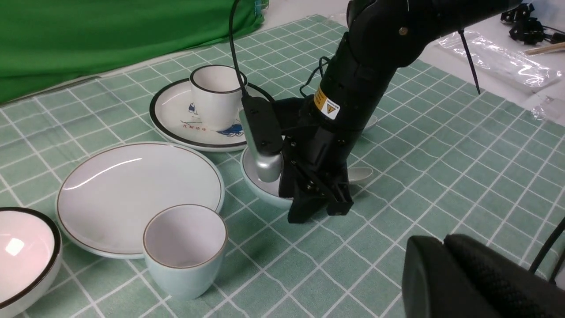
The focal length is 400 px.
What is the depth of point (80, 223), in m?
0.421
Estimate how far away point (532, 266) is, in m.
0.465
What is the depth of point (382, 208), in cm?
51.3
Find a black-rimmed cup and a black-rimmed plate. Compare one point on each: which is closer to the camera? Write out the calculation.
Black-rimmed cup: pixel (216, 100), depth: about 52.7 cm
Black-rimmed plate: pixel (172, 115), depth: about 59.7 cm
Compare the depths: 52.7 < 59.7
Answer: black-rimmed cup
